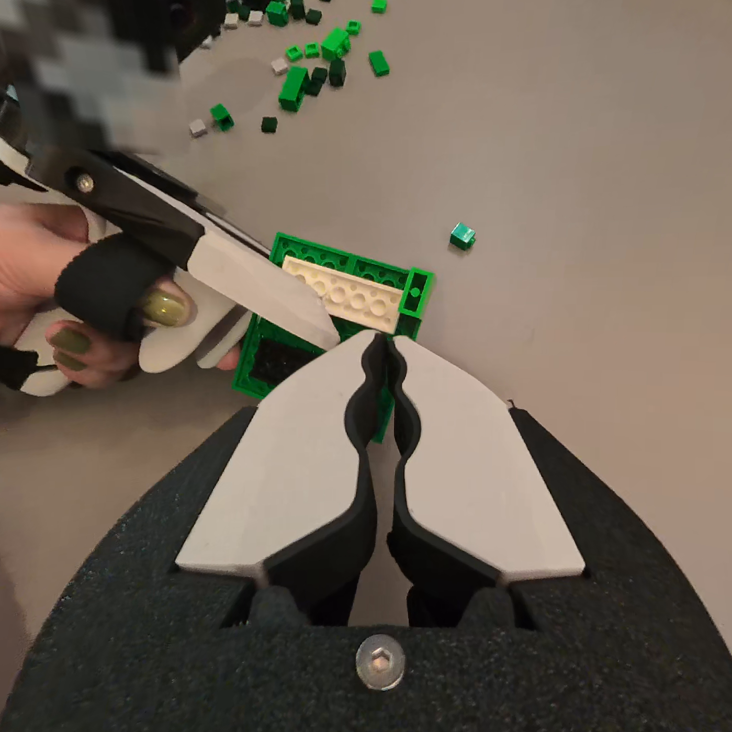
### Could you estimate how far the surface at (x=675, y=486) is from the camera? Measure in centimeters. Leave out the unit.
17.6

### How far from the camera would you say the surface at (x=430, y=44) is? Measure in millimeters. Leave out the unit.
255

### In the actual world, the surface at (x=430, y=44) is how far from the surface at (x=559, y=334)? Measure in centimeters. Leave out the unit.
19.4

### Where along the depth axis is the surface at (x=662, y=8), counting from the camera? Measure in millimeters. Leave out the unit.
246

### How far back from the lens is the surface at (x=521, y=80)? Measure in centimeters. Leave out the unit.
24.2

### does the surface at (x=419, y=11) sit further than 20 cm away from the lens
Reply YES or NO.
YES

